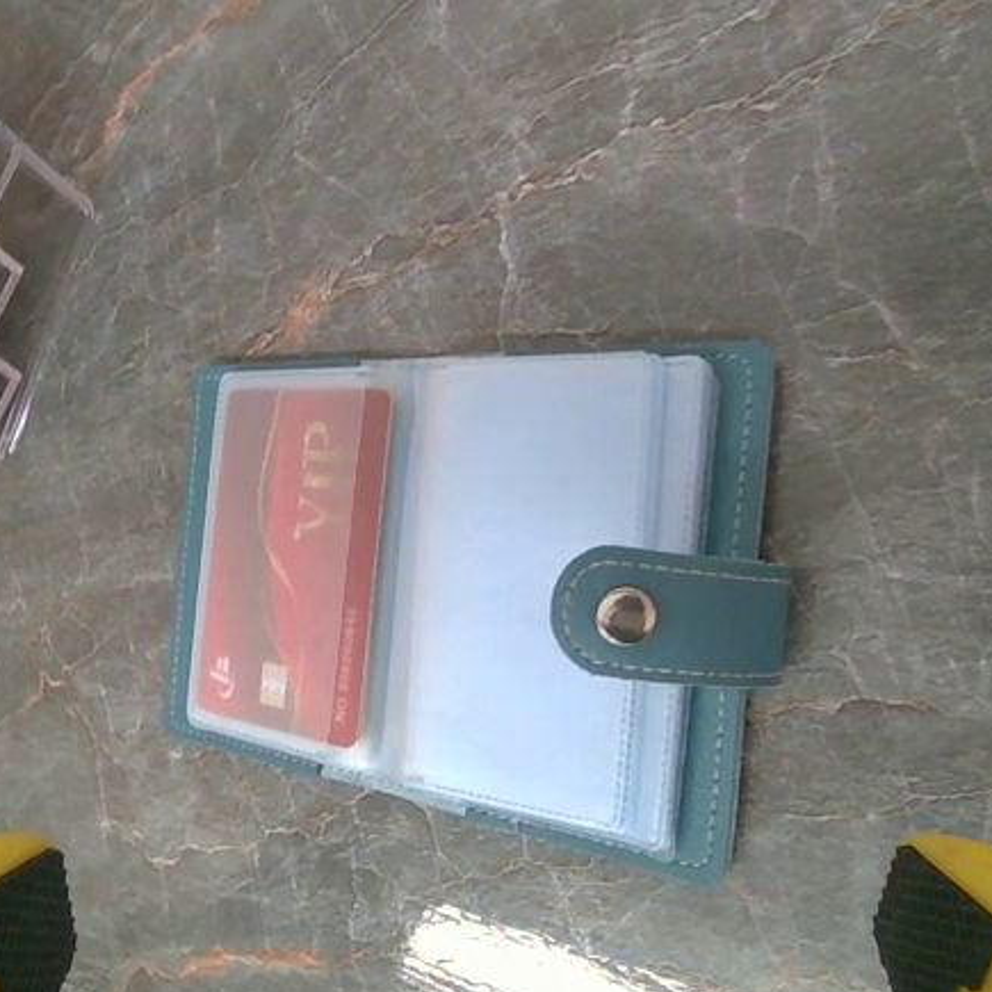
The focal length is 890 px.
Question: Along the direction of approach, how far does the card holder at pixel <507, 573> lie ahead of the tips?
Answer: 0.098 m

